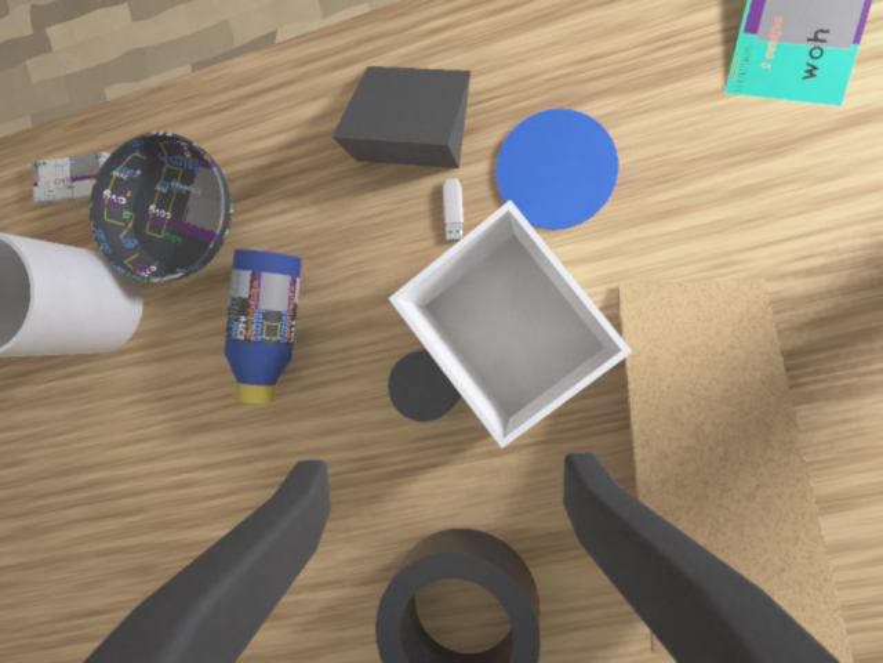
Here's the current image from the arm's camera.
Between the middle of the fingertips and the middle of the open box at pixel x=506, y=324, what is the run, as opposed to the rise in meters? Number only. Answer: 0.05
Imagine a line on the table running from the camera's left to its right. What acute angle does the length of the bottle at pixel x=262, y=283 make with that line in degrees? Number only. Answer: 84
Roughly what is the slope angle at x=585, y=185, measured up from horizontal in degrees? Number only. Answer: 0
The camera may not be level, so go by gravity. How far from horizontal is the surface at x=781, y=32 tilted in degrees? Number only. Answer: 12
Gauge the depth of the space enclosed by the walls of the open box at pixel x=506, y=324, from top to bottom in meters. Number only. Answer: 0.08
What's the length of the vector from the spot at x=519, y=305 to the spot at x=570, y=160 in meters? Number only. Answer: 0.11
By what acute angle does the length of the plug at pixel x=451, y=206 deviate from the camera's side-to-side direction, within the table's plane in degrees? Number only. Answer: 87
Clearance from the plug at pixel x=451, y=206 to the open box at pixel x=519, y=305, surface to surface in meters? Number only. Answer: 0.02
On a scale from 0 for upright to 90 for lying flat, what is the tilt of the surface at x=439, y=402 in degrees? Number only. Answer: 90
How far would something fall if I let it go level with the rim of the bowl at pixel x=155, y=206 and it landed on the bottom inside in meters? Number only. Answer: 0.03
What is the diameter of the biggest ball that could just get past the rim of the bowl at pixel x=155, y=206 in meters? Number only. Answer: 0.11
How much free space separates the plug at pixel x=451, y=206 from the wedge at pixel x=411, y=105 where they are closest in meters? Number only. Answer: 0.01
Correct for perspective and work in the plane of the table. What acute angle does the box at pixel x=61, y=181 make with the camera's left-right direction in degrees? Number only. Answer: 4
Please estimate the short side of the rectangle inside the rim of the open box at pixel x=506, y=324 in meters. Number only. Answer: 0.09
